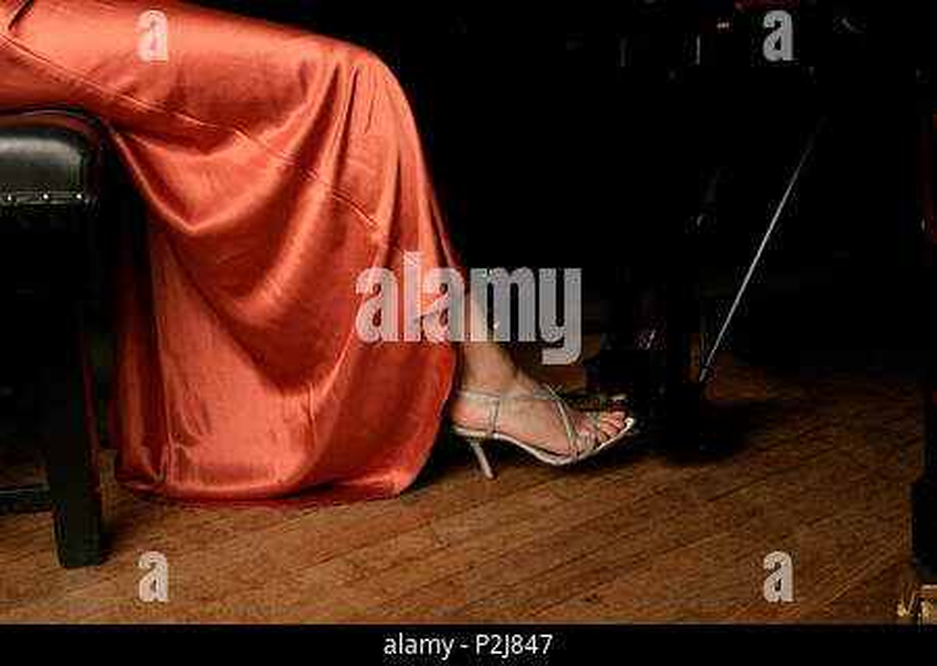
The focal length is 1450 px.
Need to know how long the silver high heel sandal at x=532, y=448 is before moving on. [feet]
0.8 ft
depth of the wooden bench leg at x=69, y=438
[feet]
5.5 ft
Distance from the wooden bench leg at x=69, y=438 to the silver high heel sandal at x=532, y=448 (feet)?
1.9 ft
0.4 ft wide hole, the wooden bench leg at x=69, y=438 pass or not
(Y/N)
Y
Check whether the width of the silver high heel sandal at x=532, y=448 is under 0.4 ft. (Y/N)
Y
